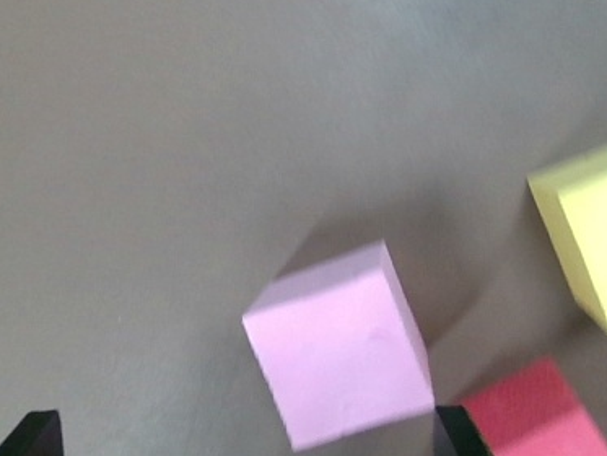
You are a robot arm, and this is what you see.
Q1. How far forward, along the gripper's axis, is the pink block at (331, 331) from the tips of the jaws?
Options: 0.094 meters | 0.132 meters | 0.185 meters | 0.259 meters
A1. 0.094 meters

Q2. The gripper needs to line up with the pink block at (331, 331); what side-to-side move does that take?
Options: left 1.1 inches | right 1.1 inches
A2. right 1.1 inches

